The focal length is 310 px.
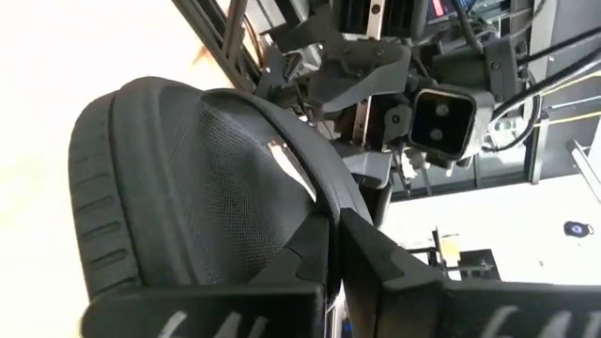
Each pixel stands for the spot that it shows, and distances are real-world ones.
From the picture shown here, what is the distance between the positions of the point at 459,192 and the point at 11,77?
6.22 meters

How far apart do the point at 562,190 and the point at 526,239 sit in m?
1.03

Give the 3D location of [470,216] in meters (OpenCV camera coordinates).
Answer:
(2.887, 0.835, 5.366)

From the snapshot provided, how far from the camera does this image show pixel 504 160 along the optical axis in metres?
5.17

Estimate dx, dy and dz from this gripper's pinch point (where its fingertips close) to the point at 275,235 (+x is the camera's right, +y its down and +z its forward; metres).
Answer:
(-0.025, 0.011, 0.027)

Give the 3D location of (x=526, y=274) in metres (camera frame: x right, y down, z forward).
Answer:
(3.433, 1.651, 4.716)

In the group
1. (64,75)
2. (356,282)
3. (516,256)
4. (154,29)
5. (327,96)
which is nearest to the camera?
(356,282)

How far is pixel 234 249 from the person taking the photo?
11.8cm

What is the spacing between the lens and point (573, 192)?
4845 millimetres

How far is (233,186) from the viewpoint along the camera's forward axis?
0.13 meters

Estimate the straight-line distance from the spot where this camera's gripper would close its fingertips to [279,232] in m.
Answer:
0.04

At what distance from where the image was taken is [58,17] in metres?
0.28

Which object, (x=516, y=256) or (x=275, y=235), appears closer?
(x=275, y=235)

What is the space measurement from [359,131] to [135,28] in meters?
0.32

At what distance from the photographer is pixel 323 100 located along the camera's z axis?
6.93 inches

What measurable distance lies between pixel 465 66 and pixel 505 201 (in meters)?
6.00

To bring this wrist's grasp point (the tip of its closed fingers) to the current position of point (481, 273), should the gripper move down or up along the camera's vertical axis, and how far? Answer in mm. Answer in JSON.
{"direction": "down", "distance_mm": 1023}

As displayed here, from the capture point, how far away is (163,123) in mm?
100

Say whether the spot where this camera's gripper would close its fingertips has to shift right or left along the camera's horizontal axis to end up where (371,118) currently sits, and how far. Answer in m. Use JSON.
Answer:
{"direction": "right", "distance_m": 0.032}

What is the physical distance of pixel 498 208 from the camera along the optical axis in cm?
523.1

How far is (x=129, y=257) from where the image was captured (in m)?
0.07

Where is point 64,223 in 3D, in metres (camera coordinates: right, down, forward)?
(-0.202, 0.045, 0.249)

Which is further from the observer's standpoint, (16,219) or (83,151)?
(16,219)

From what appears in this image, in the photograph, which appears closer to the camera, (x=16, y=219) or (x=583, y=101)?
(x=16, y=219)

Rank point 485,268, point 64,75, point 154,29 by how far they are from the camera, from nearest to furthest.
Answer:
point 64,75
point 154,29
point 485,268

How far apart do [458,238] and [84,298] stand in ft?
19.23

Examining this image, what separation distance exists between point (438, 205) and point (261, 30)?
5.74 metres
